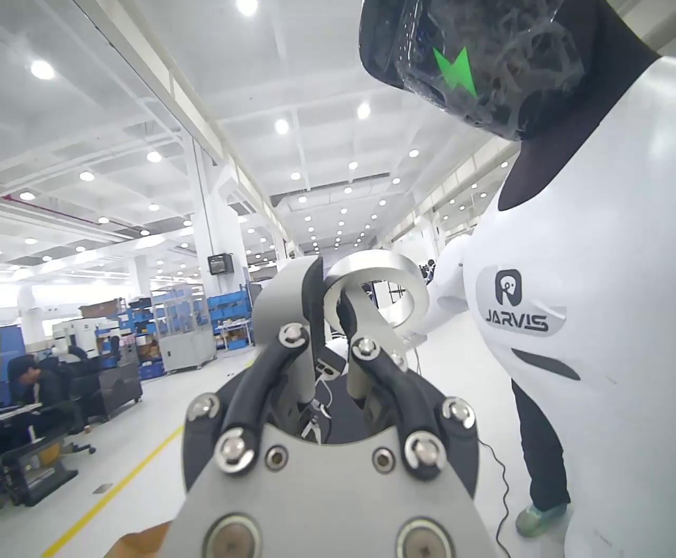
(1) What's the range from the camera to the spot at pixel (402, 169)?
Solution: Roughly 765.9 centimeters.
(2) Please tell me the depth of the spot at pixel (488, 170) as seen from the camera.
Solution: Somewhere near 649.2 centimeters.
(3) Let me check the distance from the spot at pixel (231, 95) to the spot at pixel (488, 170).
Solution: Somewhere around 637.7 centimeters.
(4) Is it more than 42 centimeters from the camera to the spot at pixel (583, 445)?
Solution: no
